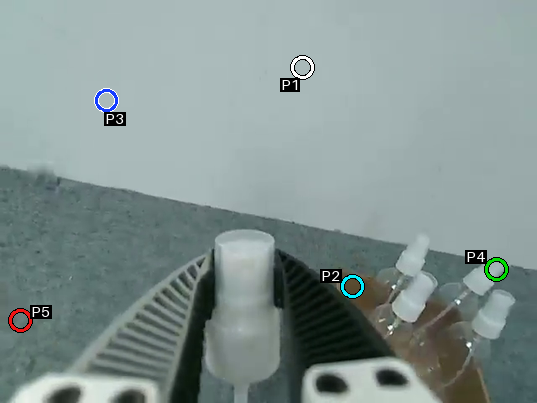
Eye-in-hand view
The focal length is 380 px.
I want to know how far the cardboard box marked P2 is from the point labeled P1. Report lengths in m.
0.276 m.
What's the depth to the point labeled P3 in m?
0.479 m.
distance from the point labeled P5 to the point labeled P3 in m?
0.272 m.
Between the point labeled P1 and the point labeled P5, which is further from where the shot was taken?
The point labeled P1.
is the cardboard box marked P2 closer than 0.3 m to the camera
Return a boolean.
False
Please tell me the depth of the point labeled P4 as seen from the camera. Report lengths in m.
0.429 m.
